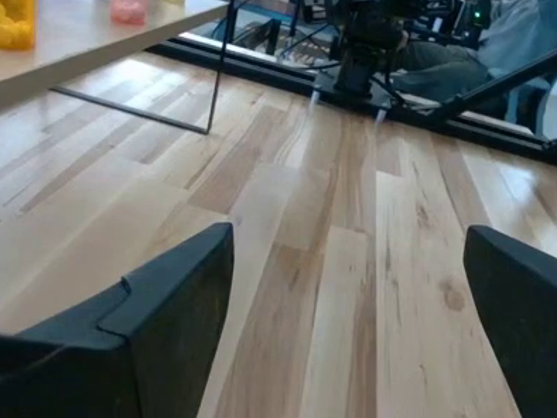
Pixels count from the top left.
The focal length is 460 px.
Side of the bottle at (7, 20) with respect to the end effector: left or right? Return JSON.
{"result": "left"}

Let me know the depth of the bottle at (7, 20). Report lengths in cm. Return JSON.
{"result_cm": 21.1}

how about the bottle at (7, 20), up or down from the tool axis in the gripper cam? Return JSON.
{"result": "up"}

